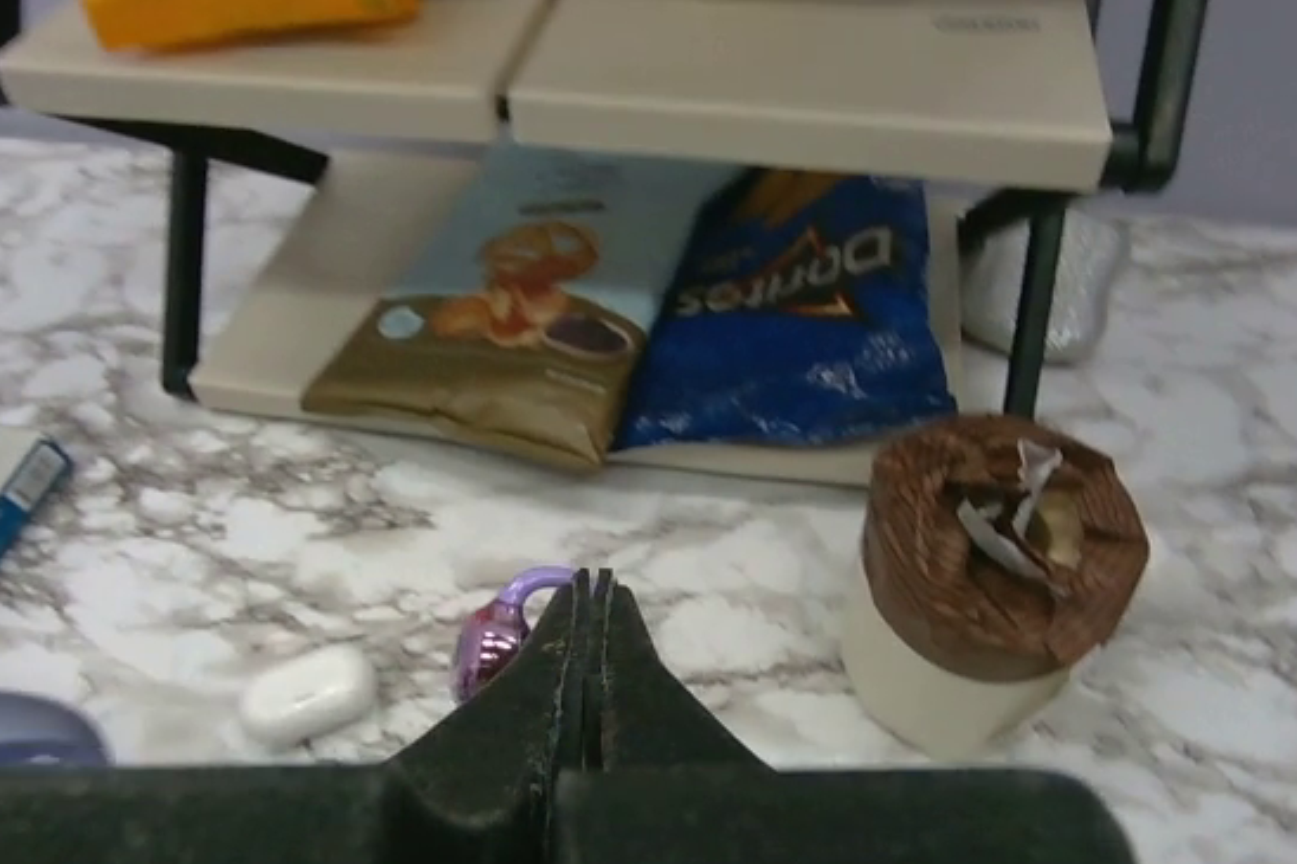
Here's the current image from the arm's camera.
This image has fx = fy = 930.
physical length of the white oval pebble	6.4 centimeters.
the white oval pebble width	3.8 centimeters.
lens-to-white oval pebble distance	44.6 centimeters.
